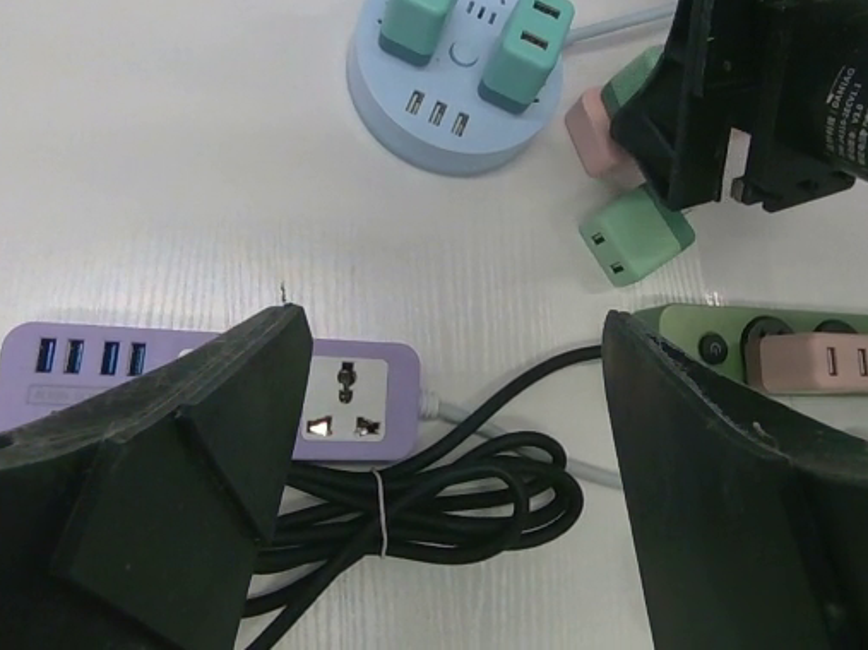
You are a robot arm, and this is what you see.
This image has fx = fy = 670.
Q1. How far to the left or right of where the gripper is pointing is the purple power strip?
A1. 0.153 meters left or so.

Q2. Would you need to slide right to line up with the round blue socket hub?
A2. No.

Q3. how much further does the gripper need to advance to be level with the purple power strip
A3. 0.037 meters.

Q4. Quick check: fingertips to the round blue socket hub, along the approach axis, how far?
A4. Roughly 0.167 meters ahead of the tips.

